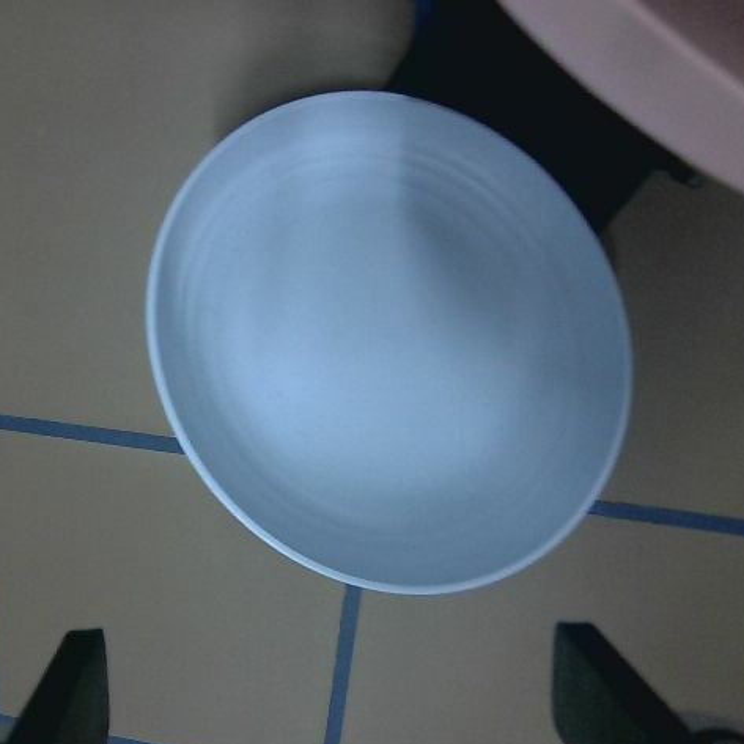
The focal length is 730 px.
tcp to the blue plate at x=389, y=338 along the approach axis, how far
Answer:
Approx. 7.8 inches.
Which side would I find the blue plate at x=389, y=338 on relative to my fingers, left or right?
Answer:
Right!
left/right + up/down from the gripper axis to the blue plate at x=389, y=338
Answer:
1.7 inches right, 2.2 inches up.
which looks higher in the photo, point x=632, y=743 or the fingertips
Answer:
The fingertips.
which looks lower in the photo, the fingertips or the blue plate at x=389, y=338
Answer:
The fingertips.
